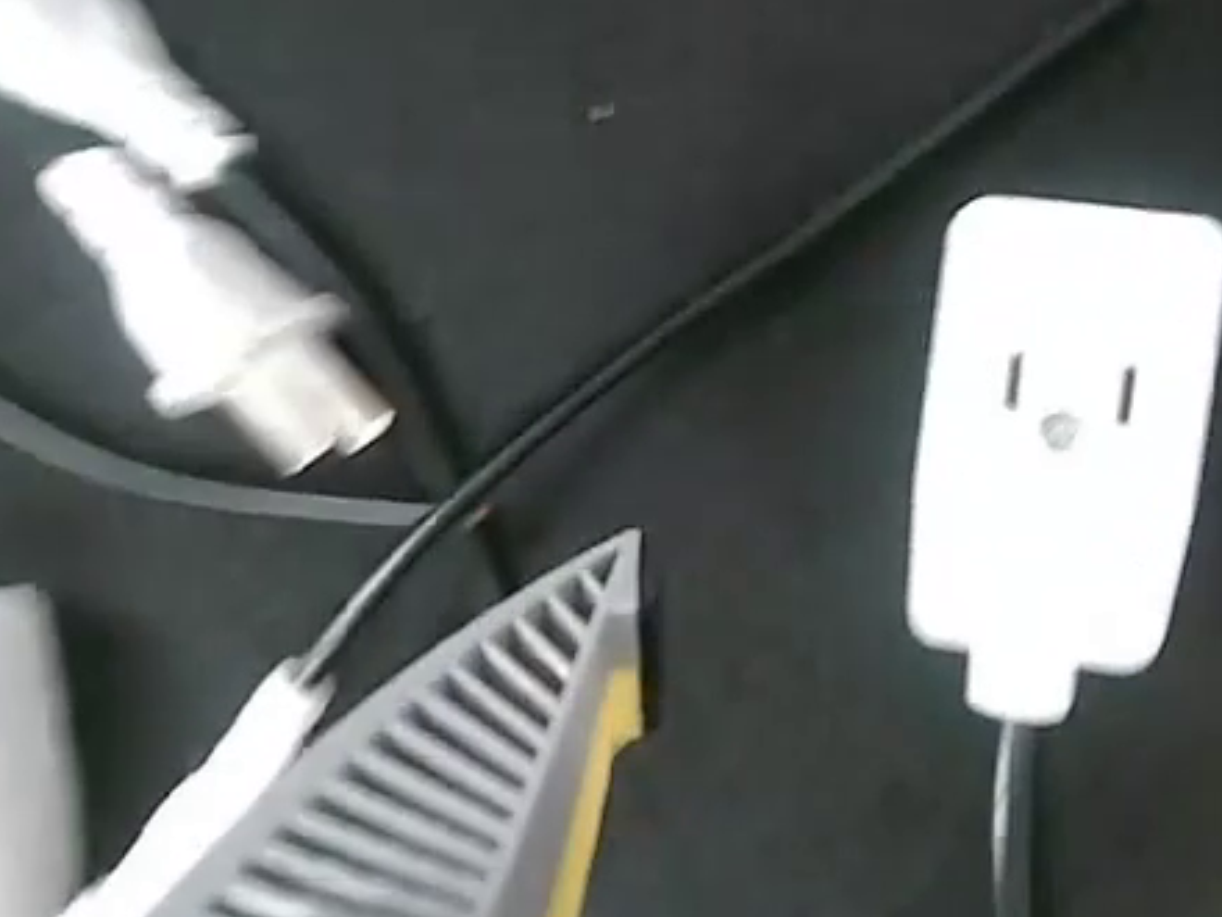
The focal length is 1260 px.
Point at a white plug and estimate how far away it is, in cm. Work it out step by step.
Pixel: (1076, 323)
Endpoints: (919, 442), (1197, 482)
Span in the image = sqrt((1197 - 919)**2 + (482 - 442)**2) = 281 px
Real span ~ 3.0 cm
Depth = focal length * real span / span in the image = 1260 * 3.0 / 281 = 13.5 cm
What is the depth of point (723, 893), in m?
0.162
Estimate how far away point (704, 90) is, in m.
0.163
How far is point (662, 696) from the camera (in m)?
0.164
